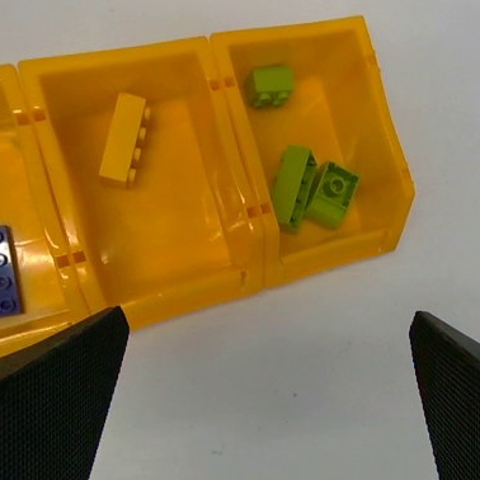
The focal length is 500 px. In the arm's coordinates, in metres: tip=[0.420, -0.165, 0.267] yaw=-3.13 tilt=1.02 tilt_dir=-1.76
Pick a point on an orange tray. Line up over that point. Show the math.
Orange tray: at (187, 300)
Where the gripper would land: (187, 312)
Error right in the picture ≈ -0.001 m
Error up in the picture ≈ 0.009 m
Picture right, in the arm's axes = (cos(yaw), sin(yaw)) = (cos(-3.13), sin(-3.13)) = (-1.000, -0.012)
Picture up, in the arm's axes = (-sin(yaw), cos(yaw)) = (0.012, -1.000)
Move = error right * picture right + error up * picture up = -0.001 * (-1.000, -0.012) + 0.009 * (0.012, -1.000) = (0.001, -0.009) m
New position = tip + move = (0.420, -0.165) + (0.001, -0.009) = (0.421, -0.174) m
Distance to move = sqrt(0.001^2 + (-0.009)^2) = 0.009 m
Lined up to begin with (within 0.02 m)? 0.009 < 0.02, so yes
